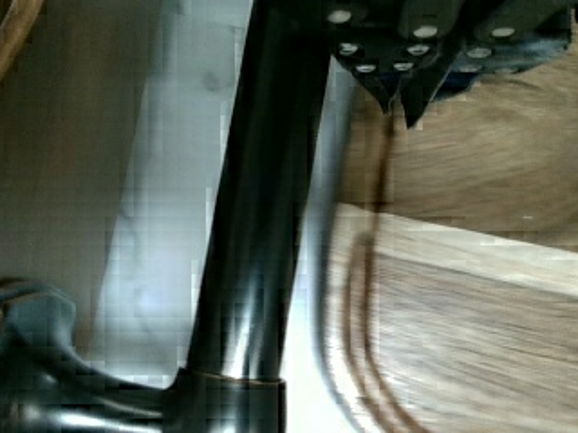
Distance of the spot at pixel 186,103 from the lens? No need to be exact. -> 210 mm
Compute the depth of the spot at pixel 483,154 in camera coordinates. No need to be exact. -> 203 mm
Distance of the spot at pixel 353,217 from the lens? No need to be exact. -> 199 mm
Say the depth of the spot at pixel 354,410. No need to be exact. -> 190 mm
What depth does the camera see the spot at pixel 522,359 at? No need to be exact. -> 193 mm
